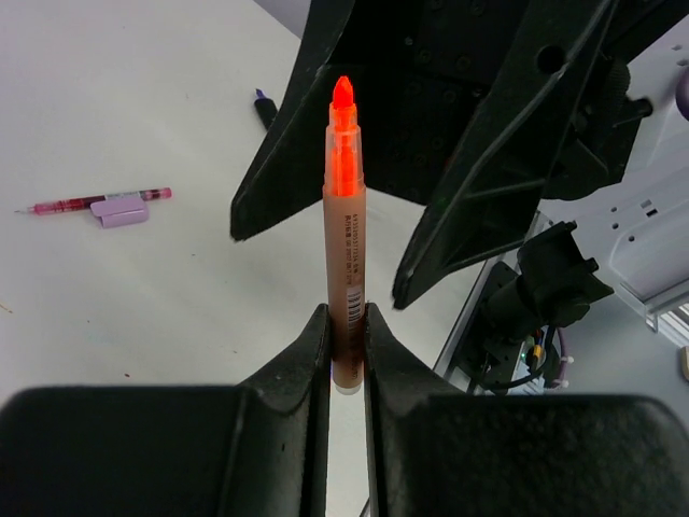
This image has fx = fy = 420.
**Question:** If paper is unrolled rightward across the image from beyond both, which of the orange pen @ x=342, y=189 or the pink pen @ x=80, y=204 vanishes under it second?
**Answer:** the orange pen

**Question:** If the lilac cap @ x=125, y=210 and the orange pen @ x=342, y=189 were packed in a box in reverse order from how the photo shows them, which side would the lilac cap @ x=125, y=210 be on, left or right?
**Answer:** right

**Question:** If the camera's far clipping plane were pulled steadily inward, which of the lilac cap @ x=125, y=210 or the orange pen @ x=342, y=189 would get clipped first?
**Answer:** the lilac cap

